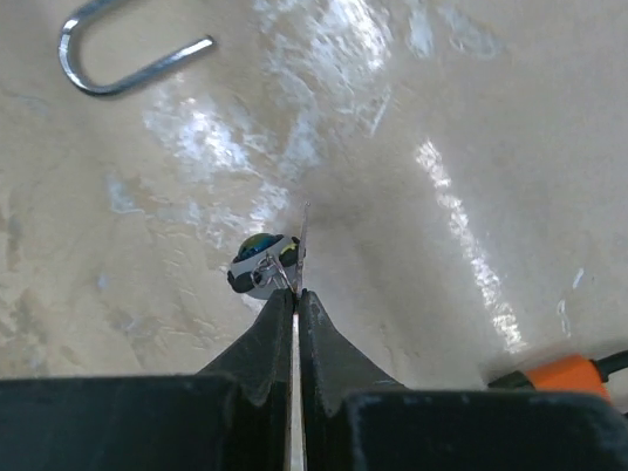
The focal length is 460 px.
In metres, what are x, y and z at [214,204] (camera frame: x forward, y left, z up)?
(0.230, 0.050, 0.015)

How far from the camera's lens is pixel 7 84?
0.801 feet

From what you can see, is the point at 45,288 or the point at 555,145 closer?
the point at 555,145

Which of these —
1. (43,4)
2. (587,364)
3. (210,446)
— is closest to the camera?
(210,446)

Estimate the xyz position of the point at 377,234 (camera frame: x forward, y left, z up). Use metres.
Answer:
(0.218, -0.030, 0.000)

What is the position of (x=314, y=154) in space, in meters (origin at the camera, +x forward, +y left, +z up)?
(0.219, 0.000, 0.038)

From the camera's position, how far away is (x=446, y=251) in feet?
0.699

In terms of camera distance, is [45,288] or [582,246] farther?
[45,288]

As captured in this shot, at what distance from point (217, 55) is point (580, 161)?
172 millimetres

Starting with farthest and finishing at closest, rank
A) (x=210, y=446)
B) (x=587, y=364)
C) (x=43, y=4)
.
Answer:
(x=43, y=4) → (x=587, y=364) → (x=210, y=446)

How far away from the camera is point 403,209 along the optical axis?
0.215 metres

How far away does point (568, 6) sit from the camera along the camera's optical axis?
196 mm

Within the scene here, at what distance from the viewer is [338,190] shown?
0.718 feet

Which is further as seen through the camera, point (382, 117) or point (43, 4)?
point (43, 4)

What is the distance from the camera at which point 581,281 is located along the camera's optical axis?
0.204 metres

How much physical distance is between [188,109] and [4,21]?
0.116m

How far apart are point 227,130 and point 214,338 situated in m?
0.105

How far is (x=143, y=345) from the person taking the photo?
24.4 cm

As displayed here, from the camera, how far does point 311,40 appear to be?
215 mm

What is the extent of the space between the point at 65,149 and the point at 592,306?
0.270 meters

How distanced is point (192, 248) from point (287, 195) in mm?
57

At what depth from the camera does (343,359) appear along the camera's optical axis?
3.46 inches

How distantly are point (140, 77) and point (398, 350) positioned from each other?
18.5 cm
